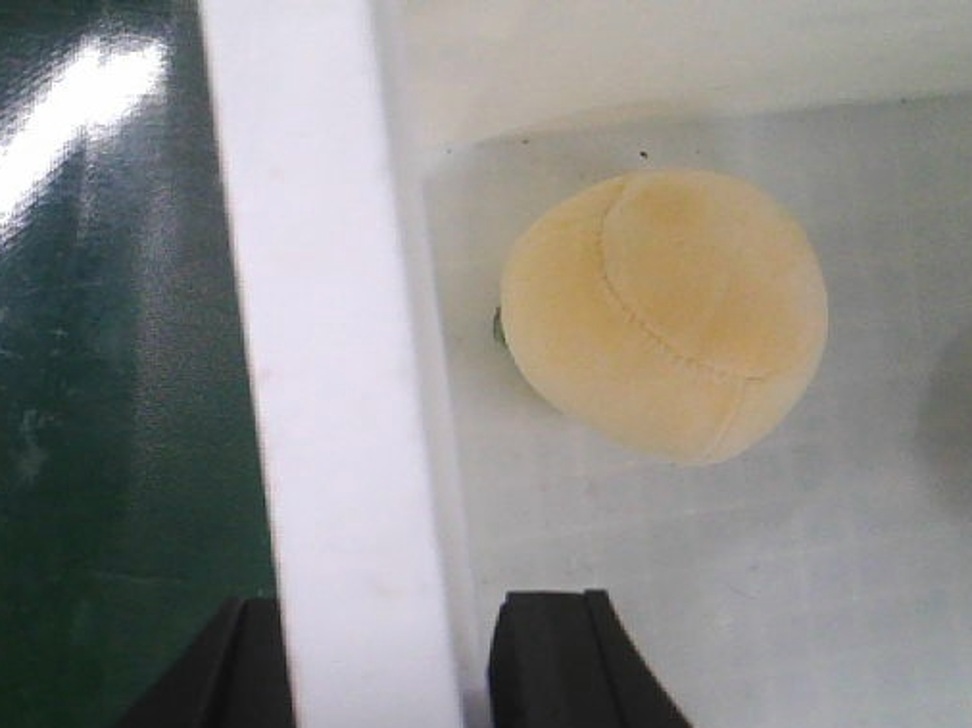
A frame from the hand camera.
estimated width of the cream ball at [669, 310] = 8.4 centimeters
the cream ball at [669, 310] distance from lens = 23.3 centimeters
